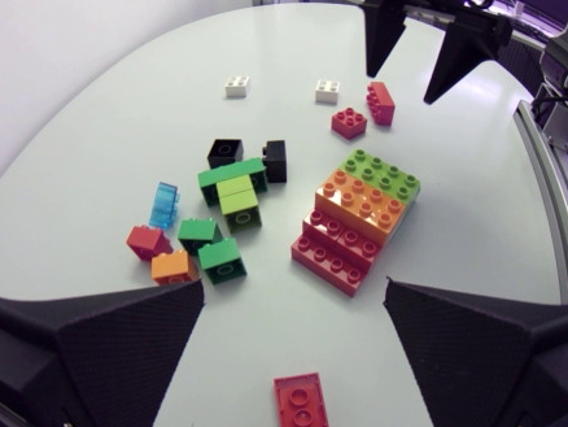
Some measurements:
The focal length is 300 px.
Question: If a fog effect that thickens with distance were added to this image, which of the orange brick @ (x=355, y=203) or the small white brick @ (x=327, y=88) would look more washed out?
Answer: The small white brick.

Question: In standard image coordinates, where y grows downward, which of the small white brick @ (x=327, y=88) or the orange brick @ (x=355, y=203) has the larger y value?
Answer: The orange brick.

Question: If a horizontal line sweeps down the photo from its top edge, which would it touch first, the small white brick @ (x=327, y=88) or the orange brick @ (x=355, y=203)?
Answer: The small white brick.

